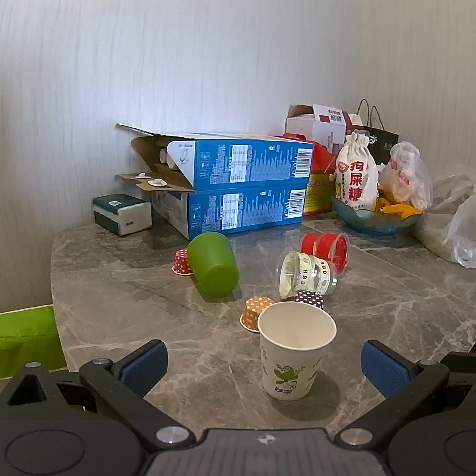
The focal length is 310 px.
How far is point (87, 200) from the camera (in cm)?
66.7
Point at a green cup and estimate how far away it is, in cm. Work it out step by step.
Position in the image: (211, 259)
Edge pixels: (193, 271), (234, 258)
Size in pixels = √((234 - 193)² + (271 - 258)²) = 43 px
Real size ≈ 6.2 cm
Distance from the camera = focal length × real size / size in pixels = 310 × 6.2 / 43 = 44.7 cm
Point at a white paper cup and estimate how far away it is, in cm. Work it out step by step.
Position in the image: (297, 332)
Edge pixels: (294, 302), (302, 397)
Size in pixels = √((302 - 294)² + (397 - 302)²) = 95 px
Real size ≈ 9.5 cm
Distance from the camera = focal length × real size / size in pixels = 310 × 9.5 / 95 = 31.0 cm
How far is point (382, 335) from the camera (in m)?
0.391
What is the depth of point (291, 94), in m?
0.913
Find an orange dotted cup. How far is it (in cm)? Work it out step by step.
Position in the image: (253, 302)
Edge pixels: (245, 328), (262, 296)
Size in pixels = √((262 - 245)² + (328 - 296)²) = 36 px
Real size ≈ 4.5 cm
Distance from the camera = focal length × real size / size in pixels = 310 × 4.5 / 36 = 38.8 cm
